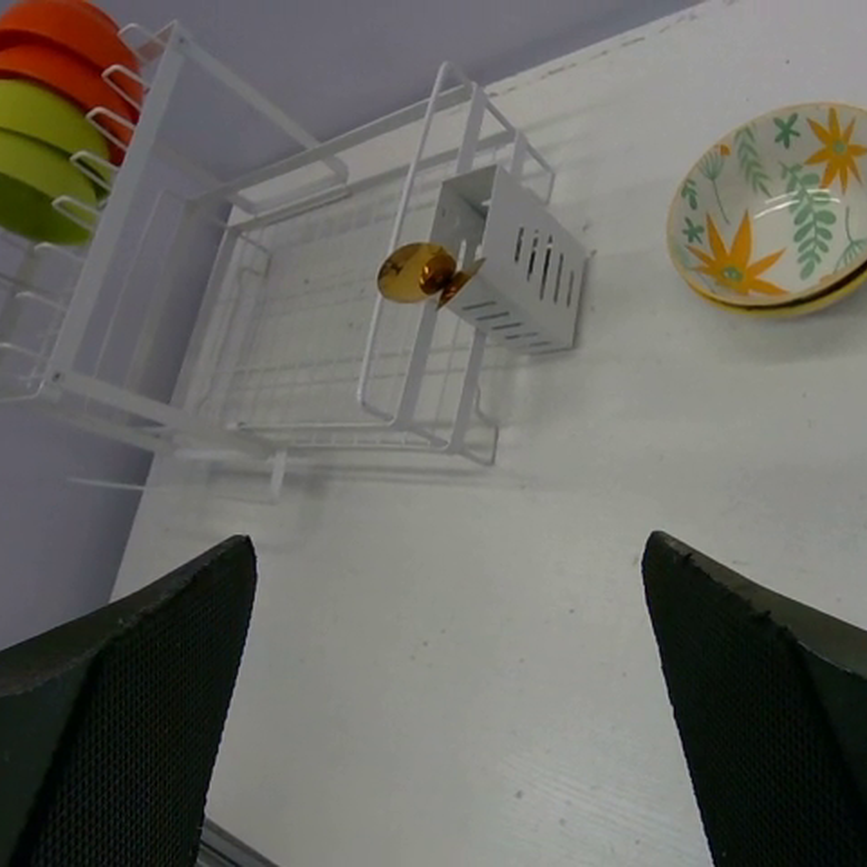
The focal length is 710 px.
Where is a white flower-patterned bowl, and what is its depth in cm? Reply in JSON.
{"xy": [790, 203], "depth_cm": 42.5}
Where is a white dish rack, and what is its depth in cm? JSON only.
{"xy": [300, 362], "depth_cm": 72.6}
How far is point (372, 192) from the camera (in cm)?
74.0
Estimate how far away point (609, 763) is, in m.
0.41
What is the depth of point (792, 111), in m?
0.39
